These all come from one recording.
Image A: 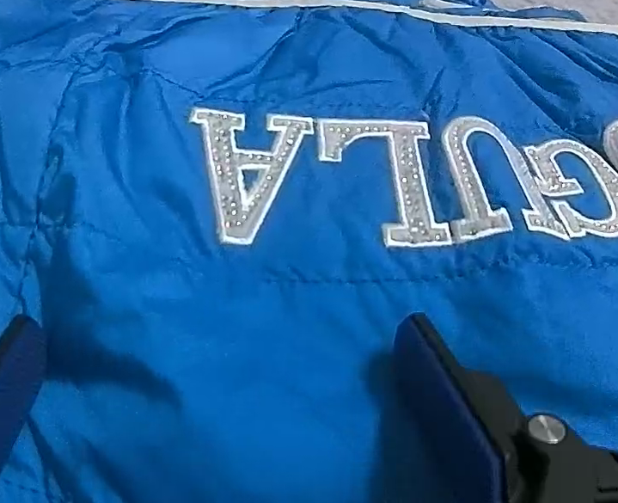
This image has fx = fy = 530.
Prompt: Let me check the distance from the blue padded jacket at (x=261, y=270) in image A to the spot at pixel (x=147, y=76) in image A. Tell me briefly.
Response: About 8.0 cm apart.

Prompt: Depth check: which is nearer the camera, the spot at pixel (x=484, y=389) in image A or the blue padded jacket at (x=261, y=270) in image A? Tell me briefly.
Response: The spot at pixel (x=484, y=389) in image A is the nearer one.

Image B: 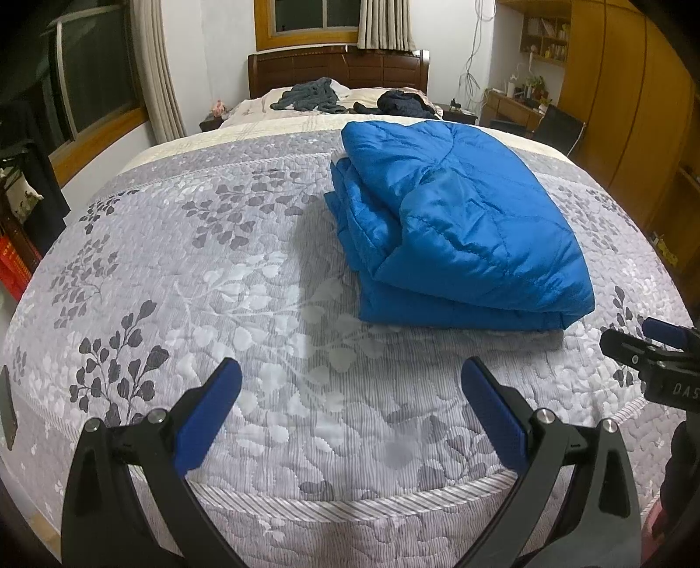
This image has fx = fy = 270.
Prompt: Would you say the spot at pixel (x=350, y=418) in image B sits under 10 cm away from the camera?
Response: no

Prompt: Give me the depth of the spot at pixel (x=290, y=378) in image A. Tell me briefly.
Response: Approximately 12.4 cm.

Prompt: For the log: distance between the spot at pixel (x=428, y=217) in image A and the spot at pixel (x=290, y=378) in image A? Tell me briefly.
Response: I'd say 6.3 cm.

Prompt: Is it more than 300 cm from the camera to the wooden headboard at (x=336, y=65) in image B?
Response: no

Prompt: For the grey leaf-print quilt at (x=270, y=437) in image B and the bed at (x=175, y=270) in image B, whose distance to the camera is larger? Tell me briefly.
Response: The bed is further.

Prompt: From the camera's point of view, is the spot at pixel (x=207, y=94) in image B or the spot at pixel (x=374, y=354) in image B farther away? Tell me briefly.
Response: The spot at pixel (x=207, y=94) in image B, it's more distant.

